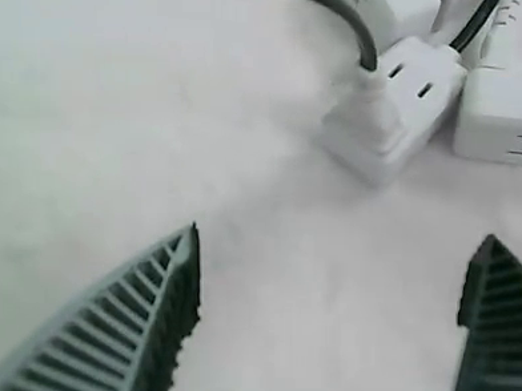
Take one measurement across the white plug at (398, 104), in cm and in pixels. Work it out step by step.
True size ≈ 5.7 cm
Endpoints: (344, 164), (449, 49)
Size in the image = √((449 − 344)² + (164 − 49)²) = 156 px
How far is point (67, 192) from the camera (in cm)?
22.3
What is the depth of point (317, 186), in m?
0.211
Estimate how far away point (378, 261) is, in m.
0.196
